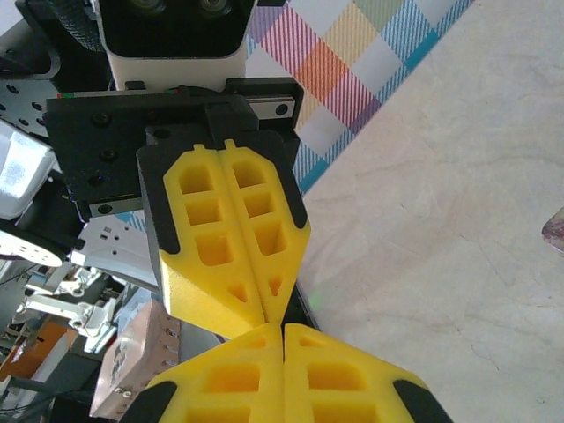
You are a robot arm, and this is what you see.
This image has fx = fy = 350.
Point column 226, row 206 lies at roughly 4 inches from the camera.
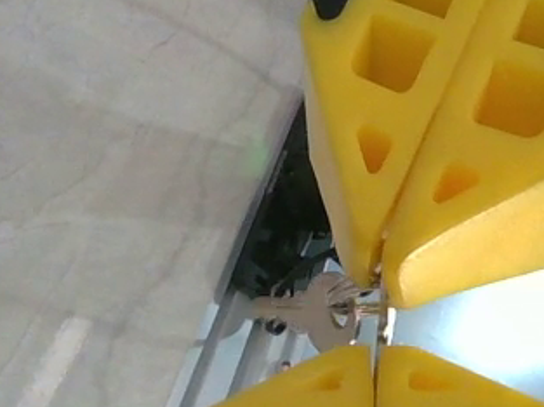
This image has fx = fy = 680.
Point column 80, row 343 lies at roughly 16 inches from the camera.
